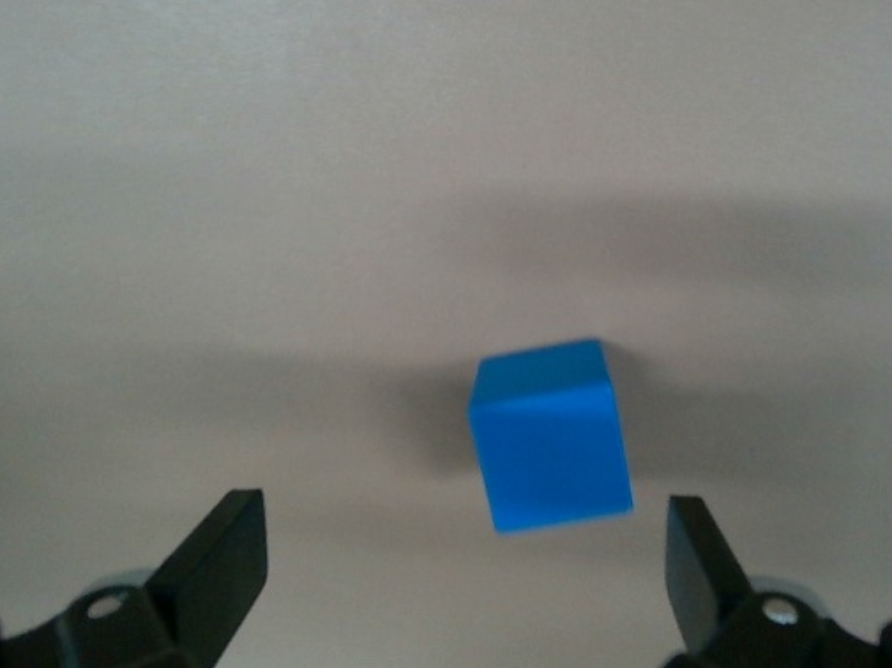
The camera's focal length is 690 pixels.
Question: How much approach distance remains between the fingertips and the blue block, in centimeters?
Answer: 6.6

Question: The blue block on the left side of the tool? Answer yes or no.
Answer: No

